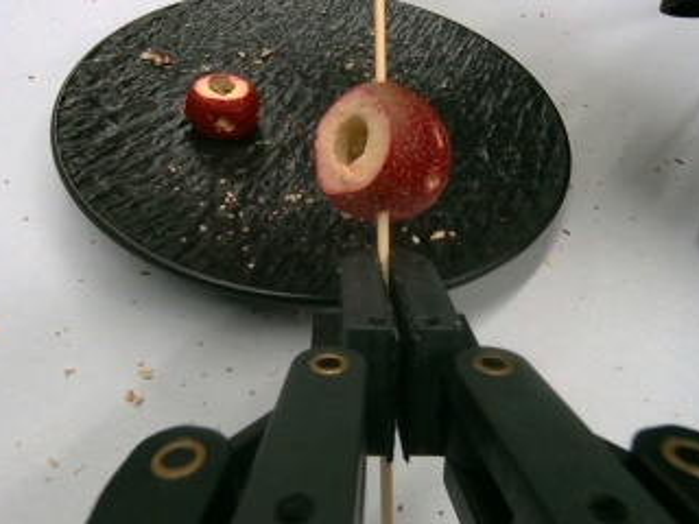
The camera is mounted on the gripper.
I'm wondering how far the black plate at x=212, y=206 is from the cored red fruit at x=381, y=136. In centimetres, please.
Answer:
Somewhere around 10.0cm.
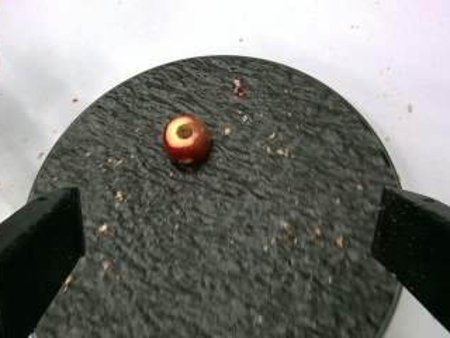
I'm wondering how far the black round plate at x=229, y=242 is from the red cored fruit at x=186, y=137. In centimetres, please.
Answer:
Somewhere around 6.6cm.
